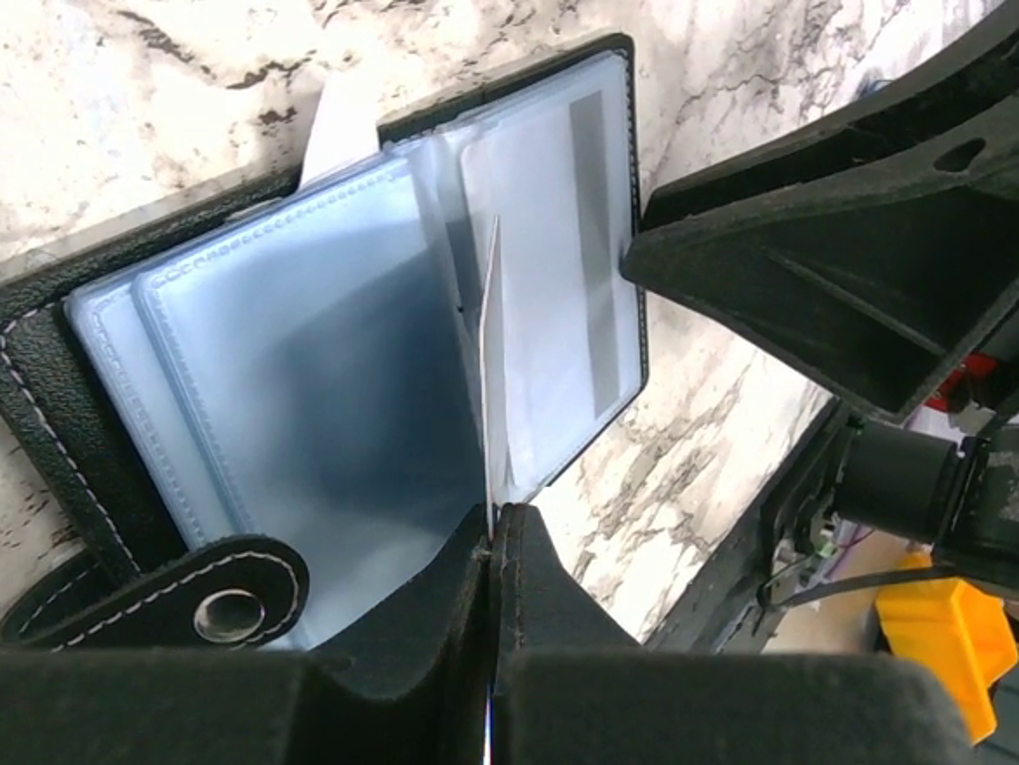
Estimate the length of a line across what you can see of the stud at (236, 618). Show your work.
Real size ≈ 1.0 cm
Opposite edges: (193, 618), (265, 618)
Apparent size = 265 − 193 = 72 px
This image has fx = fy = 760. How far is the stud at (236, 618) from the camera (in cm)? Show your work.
Depth = focal length × real size ÷ apparent size = 760 × 1.0 ÷ 72 = 10.6 cm
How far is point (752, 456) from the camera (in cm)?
35.1
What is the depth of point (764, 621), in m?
0.43
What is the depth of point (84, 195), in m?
0.10
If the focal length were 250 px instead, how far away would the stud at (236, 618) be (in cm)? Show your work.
Depth = focal length × real size ÷ apparent size = 250 × 1.0 ÷ 72 = 3.5 cm
